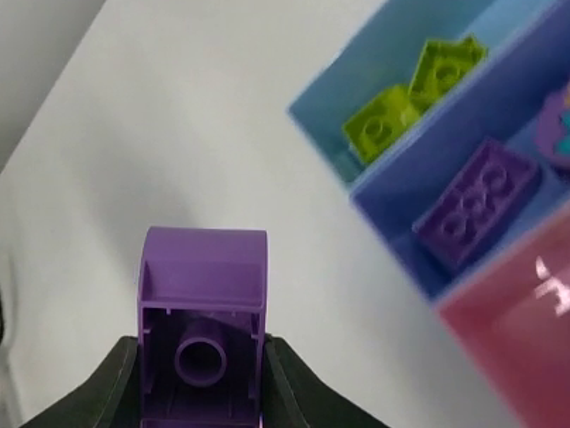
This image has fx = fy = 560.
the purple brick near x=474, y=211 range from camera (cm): 29.6
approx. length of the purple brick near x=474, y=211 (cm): 6.6
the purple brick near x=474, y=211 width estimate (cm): 3.6
